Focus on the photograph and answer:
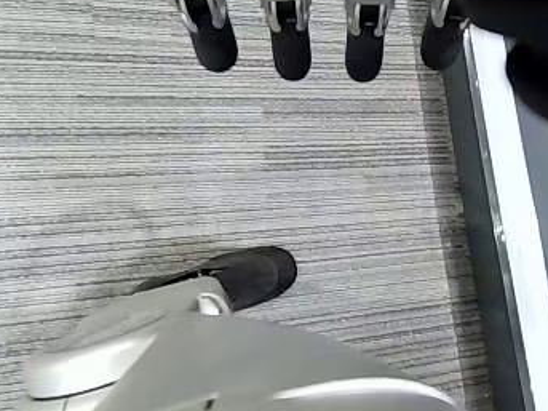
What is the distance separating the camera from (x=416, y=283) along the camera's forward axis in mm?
646

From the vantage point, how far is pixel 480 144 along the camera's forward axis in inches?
21.28

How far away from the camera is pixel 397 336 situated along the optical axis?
63.2 cm

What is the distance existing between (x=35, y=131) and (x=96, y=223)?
0.395 feet

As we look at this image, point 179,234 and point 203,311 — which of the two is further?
point 179,234

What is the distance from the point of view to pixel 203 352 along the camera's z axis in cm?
18.2

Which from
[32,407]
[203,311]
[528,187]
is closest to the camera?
[32,407]

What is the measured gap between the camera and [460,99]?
599 millimetres

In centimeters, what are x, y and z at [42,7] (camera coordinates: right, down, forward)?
(-26.3, -23.1, 62.3)

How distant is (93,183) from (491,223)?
0.45m

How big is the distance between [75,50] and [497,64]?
0.49 meters

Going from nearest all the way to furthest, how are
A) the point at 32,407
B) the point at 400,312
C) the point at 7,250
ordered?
the point at 32,407
the point at 7,250
the point at 400,312

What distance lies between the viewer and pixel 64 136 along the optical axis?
60.6 centimetres

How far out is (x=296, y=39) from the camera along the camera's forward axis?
198mm

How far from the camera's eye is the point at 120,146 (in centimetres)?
61.4

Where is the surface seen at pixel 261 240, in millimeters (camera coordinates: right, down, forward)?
(-14, 42, 623)

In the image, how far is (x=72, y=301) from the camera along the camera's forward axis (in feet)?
1.91

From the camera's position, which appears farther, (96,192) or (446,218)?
(446,218)

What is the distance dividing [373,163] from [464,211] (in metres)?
0.14

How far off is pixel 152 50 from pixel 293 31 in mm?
487

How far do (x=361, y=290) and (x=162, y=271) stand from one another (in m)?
0.24

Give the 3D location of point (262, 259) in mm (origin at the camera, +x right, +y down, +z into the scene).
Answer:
(-11, 62, 583)

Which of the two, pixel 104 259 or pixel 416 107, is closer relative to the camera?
pixel 104 259
